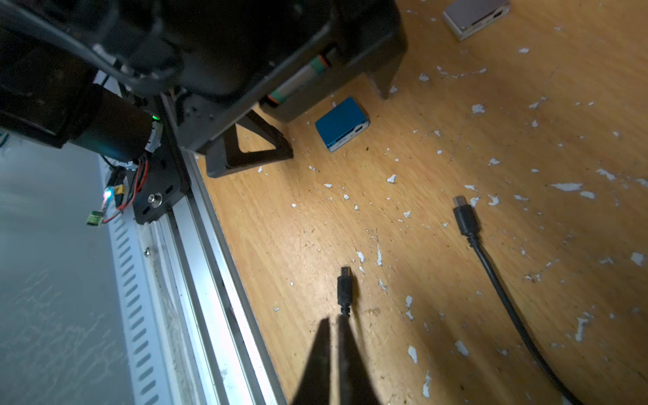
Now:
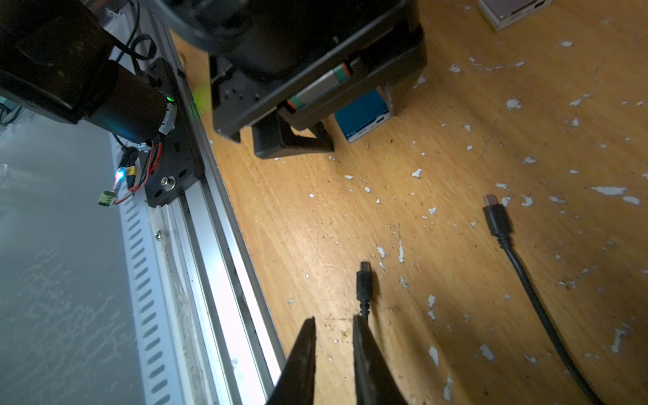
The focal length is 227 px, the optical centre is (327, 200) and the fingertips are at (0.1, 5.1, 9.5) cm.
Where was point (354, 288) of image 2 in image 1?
[335, 293]
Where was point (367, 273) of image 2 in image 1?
[347, 277]
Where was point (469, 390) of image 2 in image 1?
[447, 386]
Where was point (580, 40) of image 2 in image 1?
[536, 46]
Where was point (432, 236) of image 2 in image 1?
[408, 238]
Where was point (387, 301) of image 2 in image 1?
[368, 304]
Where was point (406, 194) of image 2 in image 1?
[383, 199]
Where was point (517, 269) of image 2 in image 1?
[485, 266]
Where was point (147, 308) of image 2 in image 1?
[137, 325]
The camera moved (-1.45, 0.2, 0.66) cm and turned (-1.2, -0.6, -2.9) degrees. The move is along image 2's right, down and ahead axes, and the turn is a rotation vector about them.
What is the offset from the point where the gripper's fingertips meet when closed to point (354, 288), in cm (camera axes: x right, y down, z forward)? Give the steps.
Same point in image 1: (335, 293)
Lens distortion: small
With the camera's turn undone = (335, 293) rotated by (1.2, 0.6, 2.9) degrees = (333, 288)
Parallax in x = 333 − 354 = -21 px
Pixels from centre = 333 − 327 = 6 px
Depth = (focal length × move right − pixels from centre × move ahead) / parallax = (227 × (-1.45) − 6 × 0.66) / (-21) = (-329.15 − 3.96) / (-21) = -333.11 / (-21) = 15.9 cm
Right of the camera ≈ 1.9 cm
Down from the camera ≈ 5.8 cm
From the fingertips = (right, down, depth) − fingertips = (1.9, 5.8, 15.9) − (0.1, 5.1, 9.5) = (1.8, 0.7, 6.4) cm
Between the fingers? no
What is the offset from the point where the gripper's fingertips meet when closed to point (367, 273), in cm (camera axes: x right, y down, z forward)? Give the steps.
Same point in image 1: (347, 277)
Lens distortion: small
With the camera's turn undone = (347, 277) rotated by (1.2, 0.6, 2.9) degrees = (345, 273)
Parallax in x = 345 − 367 = -22 px
Pixels from centre = 345 − 327 = 18 px
Depth = (focal length × move right − pixels from centre × move ahead) / parallax = (227 × (-1.45) − 18 × 0.66) / (-22) = (-329.15 − 11.88) / (-22) = -341.03 / (-22) = 15.5 cm
Right of the camera ≈ 2.7 cm
Down from the camera ≈ 4.6 cm
From the fingertips = (right, down, depth) − fingertips = (2.7, 4.6, 15.5) − (0.1, 5.1, 9.5) = (2.6, -0.5, 6.0) cm
Between the fingers? no
